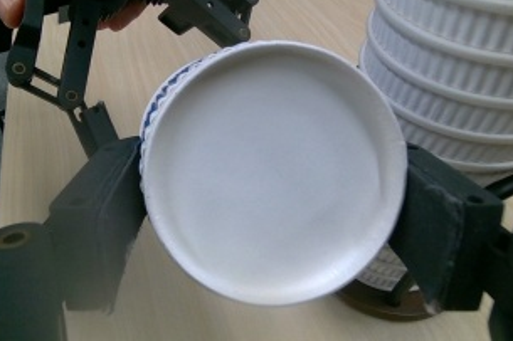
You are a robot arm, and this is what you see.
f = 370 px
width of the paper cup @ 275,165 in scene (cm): 6
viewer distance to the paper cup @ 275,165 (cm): 8
